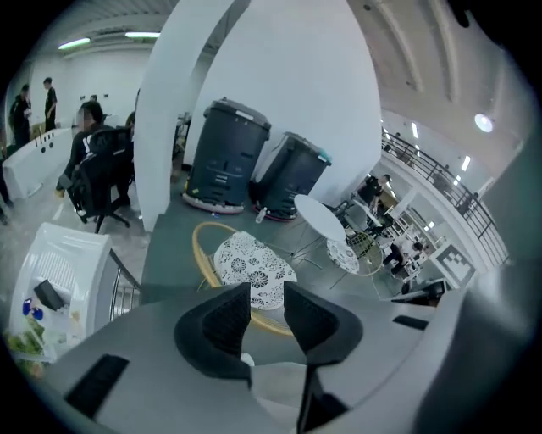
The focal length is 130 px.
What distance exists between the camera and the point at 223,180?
1156 mm

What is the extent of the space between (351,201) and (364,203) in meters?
0.671

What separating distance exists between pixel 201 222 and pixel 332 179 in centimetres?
271.8

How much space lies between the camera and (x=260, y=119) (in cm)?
88.0

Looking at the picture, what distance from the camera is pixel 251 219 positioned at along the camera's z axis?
158.3 cm

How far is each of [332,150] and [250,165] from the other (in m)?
1.855

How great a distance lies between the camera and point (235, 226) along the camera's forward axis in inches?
53.66

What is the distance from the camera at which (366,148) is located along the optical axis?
2281 mm

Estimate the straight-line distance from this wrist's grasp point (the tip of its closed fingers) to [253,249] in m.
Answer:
0.580

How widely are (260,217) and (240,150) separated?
78.6 cm

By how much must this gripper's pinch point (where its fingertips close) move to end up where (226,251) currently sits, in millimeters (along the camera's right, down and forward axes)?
(-206, 96, 441)

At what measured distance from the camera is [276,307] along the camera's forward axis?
1.610 ft

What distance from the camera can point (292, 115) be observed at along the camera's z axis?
1562 millimetres

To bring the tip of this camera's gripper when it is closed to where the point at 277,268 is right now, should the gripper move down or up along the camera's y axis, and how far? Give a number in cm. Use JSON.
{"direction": "down", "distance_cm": 21.5}

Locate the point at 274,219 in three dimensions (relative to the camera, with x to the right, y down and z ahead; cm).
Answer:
(5.6, 1.2, 173.1)

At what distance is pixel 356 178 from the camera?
113.27 inches

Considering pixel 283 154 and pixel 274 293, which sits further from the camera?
pixel 283 154

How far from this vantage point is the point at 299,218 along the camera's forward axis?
2.141 metres

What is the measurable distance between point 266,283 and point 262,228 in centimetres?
100.1

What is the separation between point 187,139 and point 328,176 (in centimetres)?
265.4

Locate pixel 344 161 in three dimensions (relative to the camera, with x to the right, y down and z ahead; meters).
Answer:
(1.570, -1.215, 2.393)

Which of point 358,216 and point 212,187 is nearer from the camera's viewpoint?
point 212,187

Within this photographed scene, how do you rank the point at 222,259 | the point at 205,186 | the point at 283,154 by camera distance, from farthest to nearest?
the point at 283,154 → the point at 205,186 → the point at 222,259

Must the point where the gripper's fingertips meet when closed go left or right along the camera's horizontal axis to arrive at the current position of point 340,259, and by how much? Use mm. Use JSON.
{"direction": "right", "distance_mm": 597}

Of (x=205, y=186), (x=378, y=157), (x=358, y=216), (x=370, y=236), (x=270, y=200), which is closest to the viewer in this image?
(x=205, y=186)

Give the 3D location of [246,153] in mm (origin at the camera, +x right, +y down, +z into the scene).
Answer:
(-217, -576, 1049)
